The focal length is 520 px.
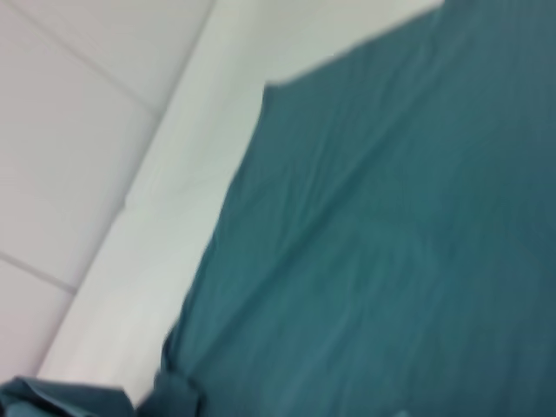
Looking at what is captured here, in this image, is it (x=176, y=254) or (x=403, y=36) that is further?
(x=176, y=254)

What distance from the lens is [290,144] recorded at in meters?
0.645

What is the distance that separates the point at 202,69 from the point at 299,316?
0.726 metres

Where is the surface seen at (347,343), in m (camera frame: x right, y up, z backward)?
(0.050, -0.105, -0.414)

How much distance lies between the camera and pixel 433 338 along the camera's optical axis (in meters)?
0.360

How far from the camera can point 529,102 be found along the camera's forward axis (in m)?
0.405

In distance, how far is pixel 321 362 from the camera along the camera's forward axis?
0.424m

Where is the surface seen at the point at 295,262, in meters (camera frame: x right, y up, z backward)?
(0.012, -0.052, -0.517)

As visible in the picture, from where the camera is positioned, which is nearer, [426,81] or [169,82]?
[426,81]

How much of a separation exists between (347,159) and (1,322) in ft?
2.182

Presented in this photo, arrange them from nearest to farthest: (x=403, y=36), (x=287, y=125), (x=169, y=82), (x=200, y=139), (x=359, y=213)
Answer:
(x=359, y=213) → (x=403, y=36) → (x=287, y=125) → (x=200, y=139) → (x=169, y=82)

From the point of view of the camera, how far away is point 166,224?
0.811m

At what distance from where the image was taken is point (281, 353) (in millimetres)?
465

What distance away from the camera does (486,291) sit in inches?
13.74

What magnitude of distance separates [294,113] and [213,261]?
21.7 cm

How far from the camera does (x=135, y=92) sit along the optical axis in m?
1.082

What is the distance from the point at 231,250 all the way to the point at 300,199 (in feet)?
0.361
